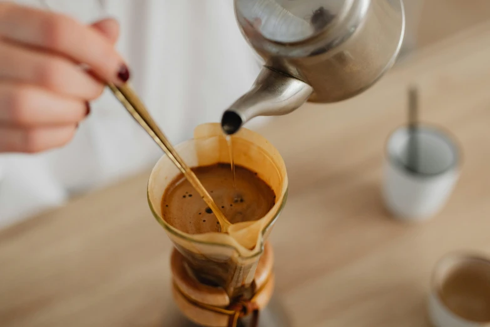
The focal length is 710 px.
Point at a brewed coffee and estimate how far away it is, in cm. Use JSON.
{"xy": [223, 195], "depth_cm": 61.4}
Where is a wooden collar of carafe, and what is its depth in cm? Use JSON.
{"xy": [217, 297], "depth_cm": 60.0}
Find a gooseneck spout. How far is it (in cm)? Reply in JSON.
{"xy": [266, 99], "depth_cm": 54.8}
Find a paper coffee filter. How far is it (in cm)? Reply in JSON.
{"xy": [239, 235], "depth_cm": 54.2}
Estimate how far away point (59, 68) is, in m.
0.685
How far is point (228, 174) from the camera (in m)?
0.624
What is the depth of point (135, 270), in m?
0.868
